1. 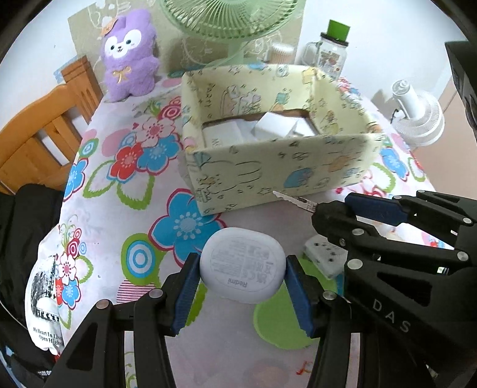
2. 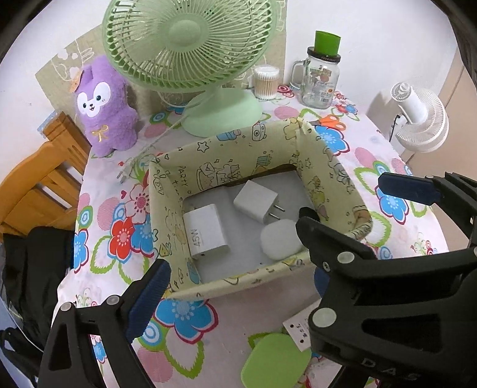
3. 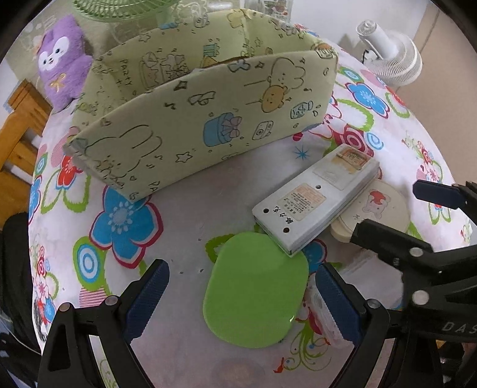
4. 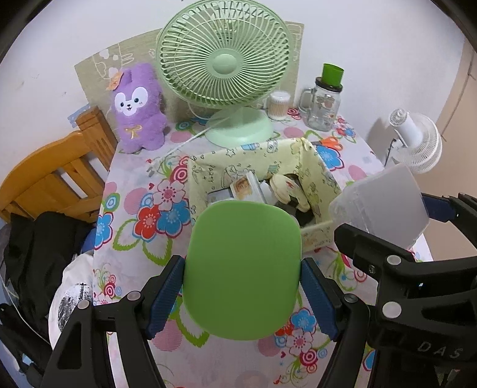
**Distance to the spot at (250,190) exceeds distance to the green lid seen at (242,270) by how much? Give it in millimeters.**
183 millimeters.

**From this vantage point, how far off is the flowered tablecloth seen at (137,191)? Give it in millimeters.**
363 millimeters.

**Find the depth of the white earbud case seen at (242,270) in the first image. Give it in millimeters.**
99 millimeters.

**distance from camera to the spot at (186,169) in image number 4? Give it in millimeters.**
392 millimeters.

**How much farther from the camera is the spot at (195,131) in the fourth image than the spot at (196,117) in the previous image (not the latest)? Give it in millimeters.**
365 millimeters.

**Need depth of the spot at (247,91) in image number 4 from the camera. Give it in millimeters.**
282 millimeters.

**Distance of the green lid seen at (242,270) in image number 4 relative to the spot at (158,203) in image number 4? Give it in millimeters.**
286 millimeters.

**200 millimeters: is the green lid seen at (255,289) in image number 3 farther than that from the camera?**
No.

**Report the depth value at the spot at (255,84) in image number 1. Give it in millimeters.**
224 millimeters.

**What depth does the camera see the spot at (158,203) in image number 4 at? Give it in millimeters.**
343 millimeters.

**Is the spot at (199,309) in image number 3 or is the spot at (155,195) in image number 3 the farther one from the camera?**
The spot at (155,195) in image number 3.

